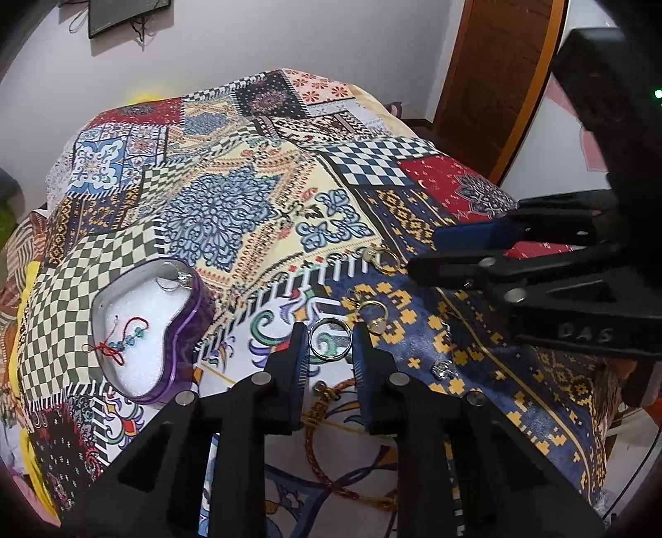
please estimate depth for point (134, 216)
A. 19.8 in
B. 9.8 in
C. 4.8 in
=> B.
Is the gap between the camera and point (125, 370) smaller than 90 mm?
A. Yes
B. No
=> B.
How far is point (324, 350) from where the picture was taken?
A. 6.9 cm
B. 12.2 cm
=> B.
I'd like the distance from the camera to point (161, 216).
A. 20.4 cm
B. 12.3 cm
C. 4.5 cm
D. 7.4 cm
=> A.
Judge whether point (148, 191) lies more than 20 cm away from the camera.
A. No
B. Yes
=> B.
